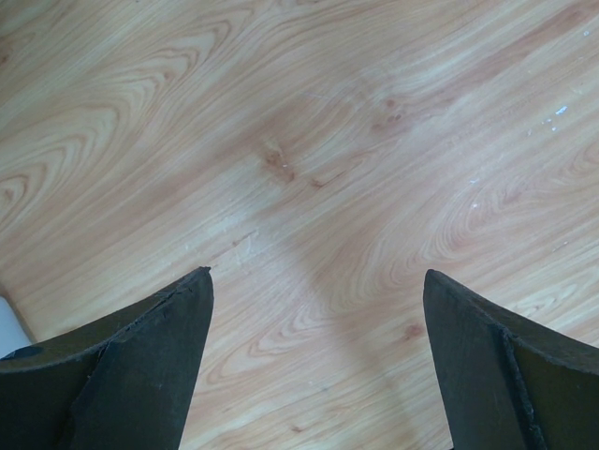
Measure how far the spot at pixel (104,152) and the spot at pixel (562,365) are from each other. [metres] Tell me briefly. Answer: approx 0.31 m
For this photo, is the spot at pixel (66,404) or the spot at pixel (104,152) closer to the camera? Answer in a sentence. Answer: The spot at pixel (66,404) is closer.
How far away from the viewer does the spot at pixel (241,227) sit (metres)? Tell me briefly. Answer: 0.31 m or so.
Is the spot at pixel (107,146) in front of the spot at pixel (562,365), as seen from the camera? Reply YES or NO. Answer: NO.
Tell me the distance from the camera to the spot at pixel (7,79). [metres] Tell me briefly. Answer: About 0.29 m from the camera.
Distance of the spot at pixel (107,146) relative to the spot at pixel (66,404) (metres)? Answer in a sentence. Answer: My estimate is 0.27 m.
